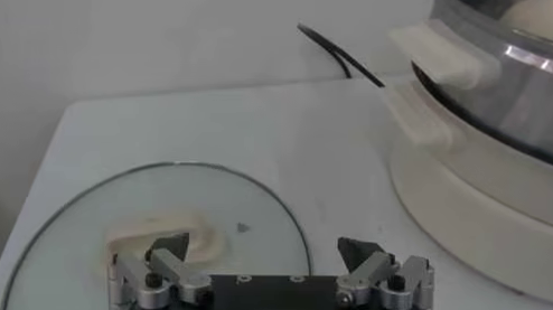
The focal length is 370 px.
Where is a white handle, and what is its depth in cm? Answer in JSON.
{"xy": [458, 65], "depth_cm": 25.3}
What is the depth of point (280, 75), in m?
0.595
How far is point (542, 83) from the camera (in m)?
0.235
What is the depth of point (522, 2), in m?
0.366
